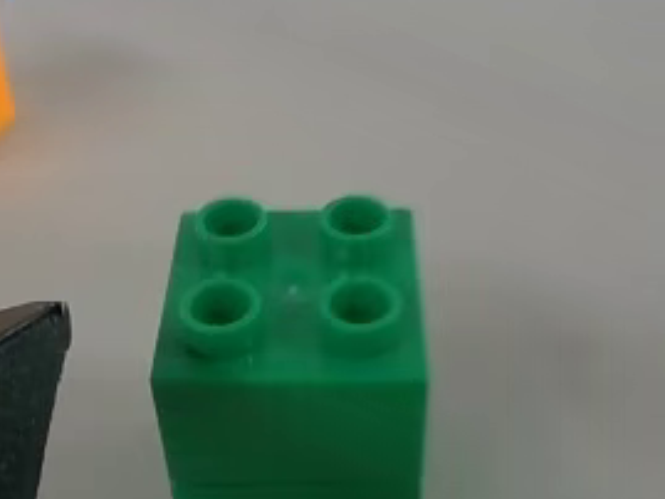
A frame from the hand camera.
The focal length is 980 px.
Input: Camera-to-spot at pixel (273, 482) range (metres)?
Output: Roughly 0.126 metres.
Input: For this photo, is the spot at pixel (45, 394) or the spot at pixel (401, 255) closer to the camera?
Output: The spot at pixel (45, 394).
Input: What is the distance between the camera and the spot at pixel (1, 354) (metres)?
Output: Roughly 0.083 metres.
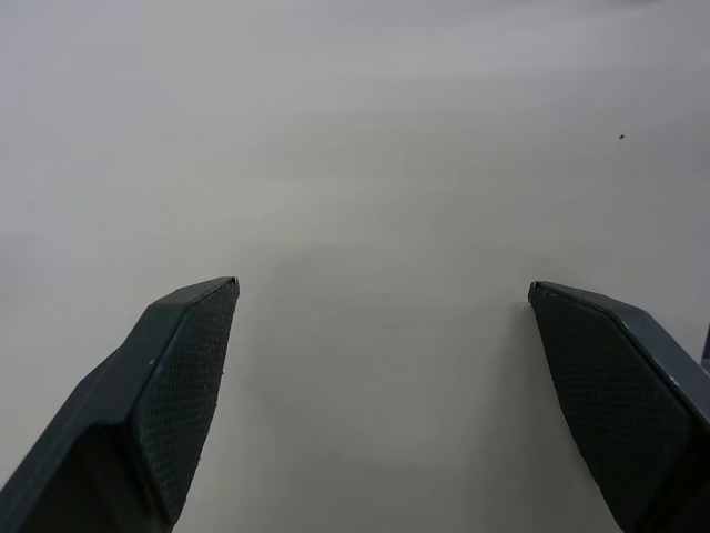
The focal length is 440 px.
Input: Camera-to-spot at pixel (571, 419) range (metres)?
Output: Roughly 0.079 metres.
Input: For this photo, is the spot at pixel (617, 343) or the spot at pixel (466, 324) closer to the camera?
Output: The spot at pixel (617, 343).
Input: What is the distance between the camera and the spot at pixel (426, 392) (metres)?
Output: Roughly 0.097 metres.
